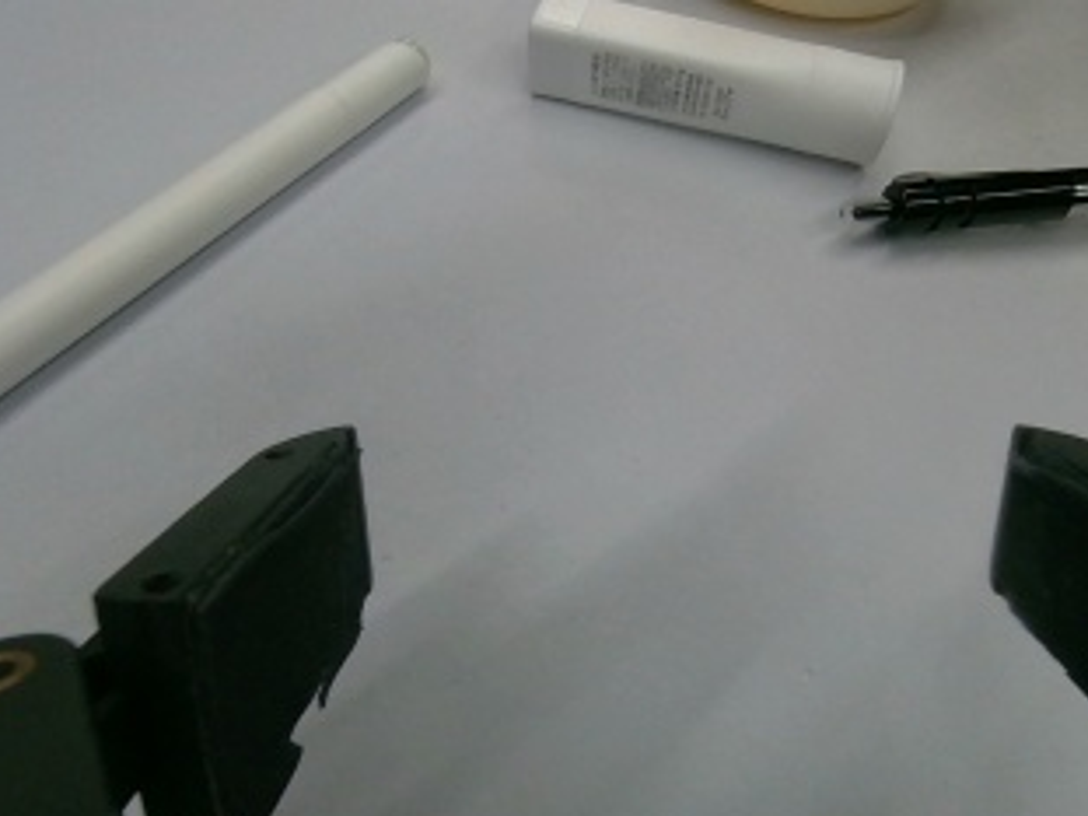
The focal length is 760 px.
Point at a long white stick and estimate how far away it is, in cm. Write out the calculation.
Location: (120, 264)
Opposite edges: (109, 229), (149, 286)
Size in pixels = √((149 - 109)² + (286 - 229)²) = 70 px
Real size ≈ 1.3 cm
Depth = focal length × real size / size in pixels = 760 × 1.3 / 70 = 14.1 cm
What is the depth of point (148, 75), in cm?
18.6
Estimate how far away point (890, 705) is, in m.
0.12
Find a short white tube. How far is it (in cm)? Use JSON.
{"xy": [715, 75], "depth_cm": 17.8}
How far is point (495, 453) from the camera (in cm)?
14.1
